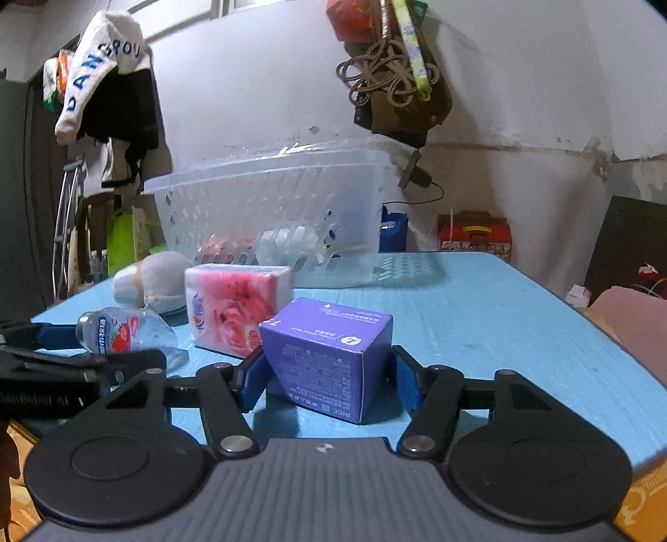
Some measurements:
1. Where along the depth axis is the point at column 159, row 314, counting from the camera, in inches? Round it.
9 in
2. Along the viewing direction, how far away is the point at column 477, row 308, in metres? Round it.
0.23 m
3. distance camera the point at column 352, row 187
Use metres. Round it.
0.26 m
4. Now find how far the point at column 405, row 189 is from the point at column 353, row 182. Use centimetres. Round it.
80 cm
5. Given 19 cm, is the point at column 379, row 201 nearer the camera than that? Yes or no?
no
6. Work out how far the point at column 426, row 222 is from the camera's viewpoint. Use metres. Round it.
1.01 m
